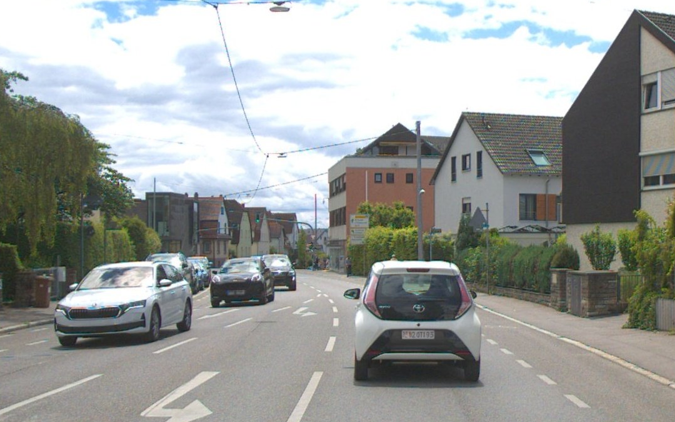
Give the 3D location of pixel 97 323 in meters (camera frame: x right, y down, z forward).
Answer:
(-4.33, 1.96, 18.83)

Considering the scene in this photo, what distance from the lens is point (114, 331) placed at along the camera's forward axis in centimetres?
1900

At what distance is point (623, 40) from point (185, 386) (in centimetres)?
3069

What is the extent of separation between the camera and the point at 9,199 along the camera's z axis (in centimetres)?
2884

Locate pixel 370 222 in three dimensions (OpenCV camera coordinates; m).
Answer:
(2.64, 0.90, 78.62)

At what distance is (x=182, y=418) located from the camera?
9.67m

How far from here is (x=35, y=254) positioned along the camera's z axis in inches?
1339

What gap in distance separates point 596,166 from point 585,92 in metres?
3.02

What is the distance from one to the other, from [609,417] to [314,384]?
152 inches

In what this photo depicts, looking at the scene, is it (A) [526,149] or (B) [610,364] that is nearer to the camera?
(B) [610,364]

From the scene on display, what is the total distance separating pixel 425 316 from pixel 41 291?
23206 millimetres

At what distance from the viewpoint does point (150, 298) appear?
19.3 m

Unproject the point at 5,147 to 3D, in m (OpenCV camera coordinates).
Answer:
(-10.24, -1.86, 32.67)

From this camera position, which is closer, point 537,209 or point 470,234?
point 470,234

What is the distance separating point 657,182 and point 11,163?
73.1ft

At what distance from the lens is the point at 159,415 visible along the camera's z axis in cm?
986

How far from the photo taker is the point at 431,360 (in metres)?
11.9

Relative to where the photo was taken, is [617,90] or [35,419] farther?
[617,90]

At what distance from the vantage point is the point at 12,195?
33749mm

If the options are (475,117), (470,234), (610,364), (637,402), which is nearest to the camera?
(637,402)

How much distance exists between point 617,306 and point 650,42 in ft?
48.2

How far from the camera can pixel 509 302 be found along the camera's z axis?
32767 millimetres

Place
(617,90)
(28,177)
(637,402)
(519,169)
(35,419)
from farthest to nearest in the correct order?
1. (519,169)
2. (617,90)
3. (28,177)
4. (637,402)
5. (35,419)
